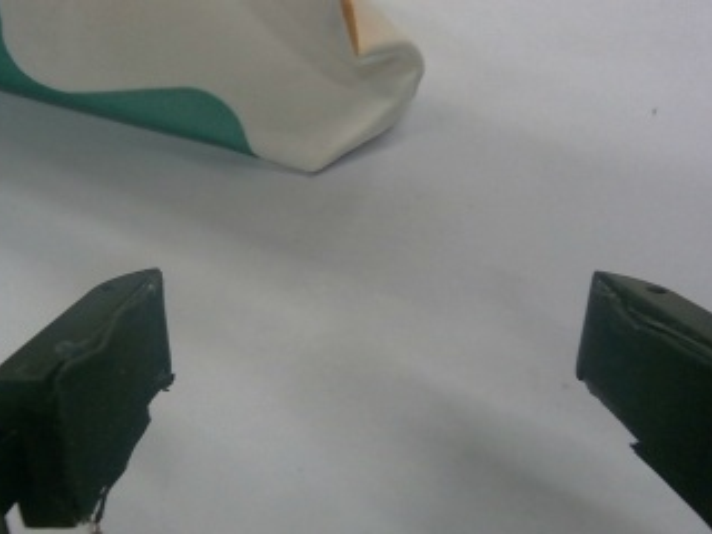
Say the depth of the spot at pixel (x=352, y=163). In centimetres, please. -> Its depth is about 18.8 centimetres.
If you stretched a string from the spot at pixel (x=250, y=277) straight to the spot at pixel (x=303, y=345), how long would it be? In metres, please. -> Looks like 0.031 metres.
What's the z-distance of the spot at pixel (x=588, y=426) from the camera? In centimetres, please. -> 13.7 centimetres from the camera.
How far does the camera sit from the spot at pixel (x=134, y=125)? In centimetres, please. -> About 19.6 centimetres from the camera.
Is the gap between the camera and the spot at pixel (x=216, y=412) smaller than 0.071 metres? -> nope
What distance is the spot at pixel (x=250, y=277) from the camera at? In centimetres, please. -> Depth: 15.9 centimetres.
